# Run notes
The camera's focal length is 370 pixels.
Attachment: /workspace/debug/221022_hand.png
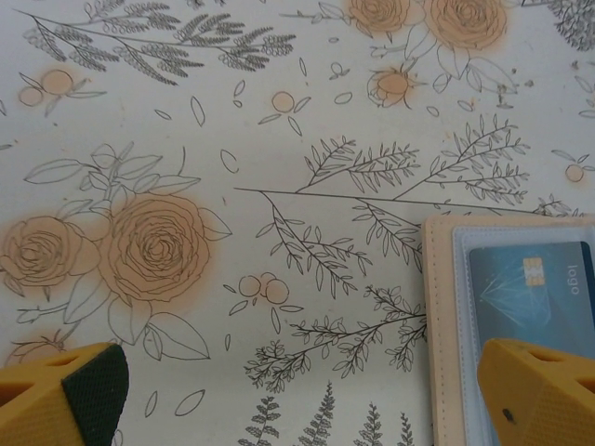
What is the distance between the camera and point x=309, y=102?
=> approx. 6.1 inches
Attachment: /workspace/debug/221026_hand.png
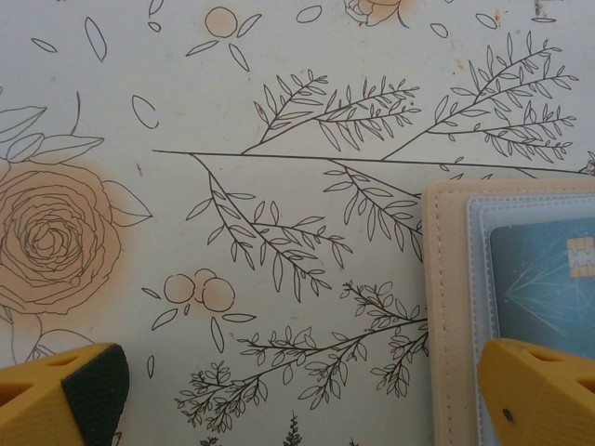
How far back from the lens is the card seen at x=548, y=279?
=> approx. 4.0 inches
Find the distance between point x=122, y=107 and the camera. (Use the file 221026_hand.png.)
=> approx. 4.0 inches
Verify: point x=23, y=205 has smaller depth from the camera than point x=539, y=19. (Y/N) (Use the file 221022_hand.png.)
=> Y
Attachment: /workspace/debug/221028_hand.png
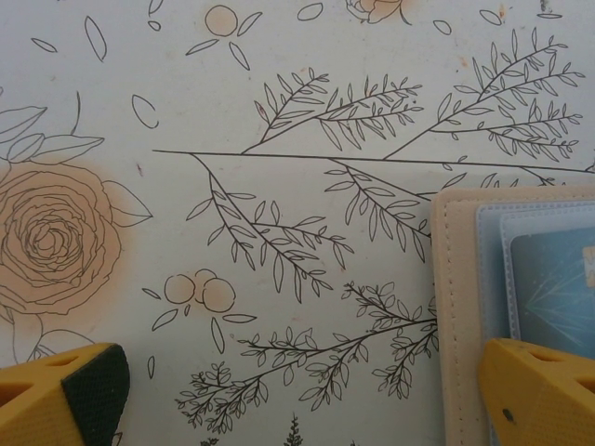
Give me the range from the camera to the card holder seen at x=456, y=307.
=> approx. 3.8 inches
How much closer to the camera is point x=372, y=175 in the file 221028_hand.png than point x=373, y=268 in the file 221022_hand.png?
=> 1.6 inches
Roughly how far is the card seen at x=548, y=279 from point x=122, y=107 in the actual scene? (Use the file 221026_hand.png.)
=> approx. 5.0 inches
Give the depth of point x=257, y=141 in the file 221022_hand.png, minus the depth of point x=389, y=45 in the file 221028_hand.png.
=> 1.6 inches
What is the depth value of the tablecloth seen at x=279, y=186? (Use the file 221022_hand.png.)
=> approx. 5.8 inches
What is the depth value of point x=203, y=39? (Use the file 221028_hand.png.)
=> approx. 4.1 inches
